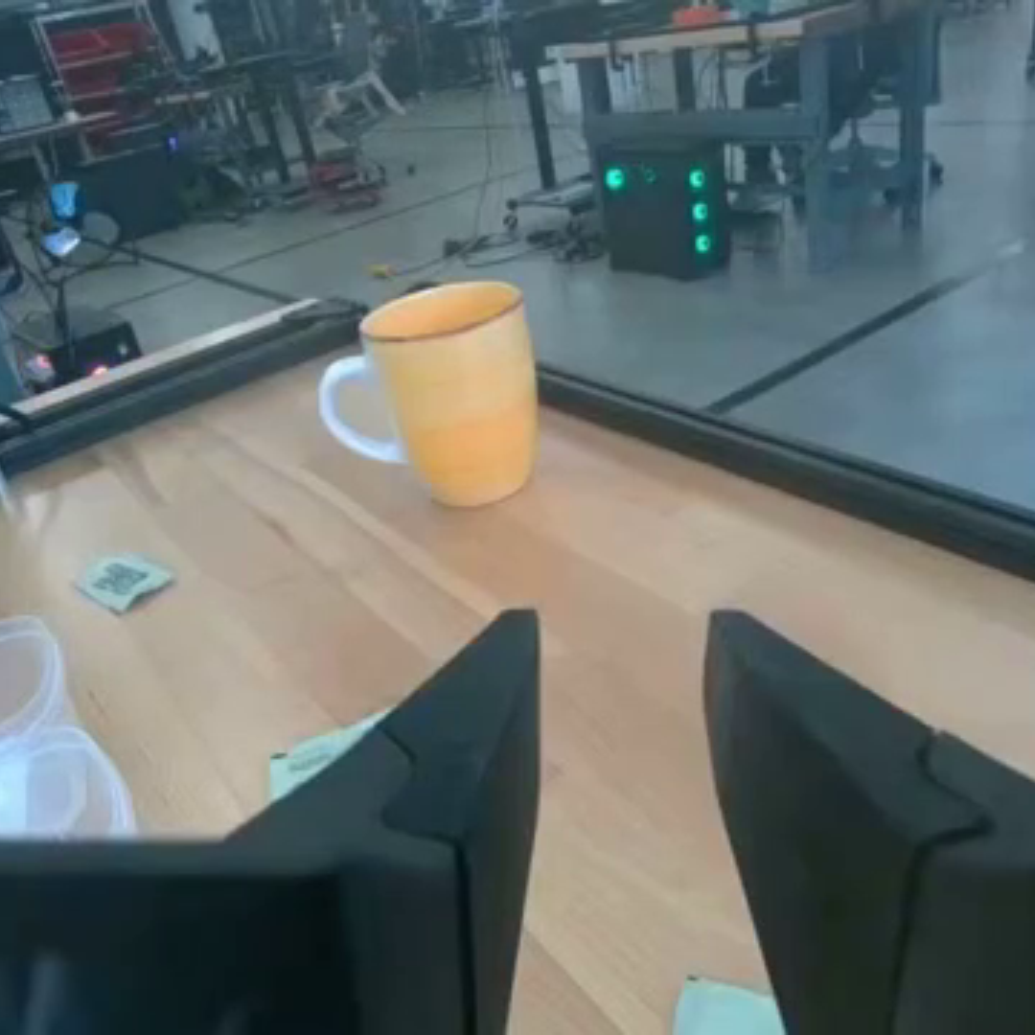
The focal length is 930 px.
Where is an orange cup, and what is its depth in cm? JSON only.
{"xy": [449, 360], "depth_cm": 46.5}
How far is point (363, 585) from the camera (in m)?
0.47
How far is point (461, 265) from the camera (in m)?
4.21
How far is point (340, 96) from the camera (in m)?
4.66
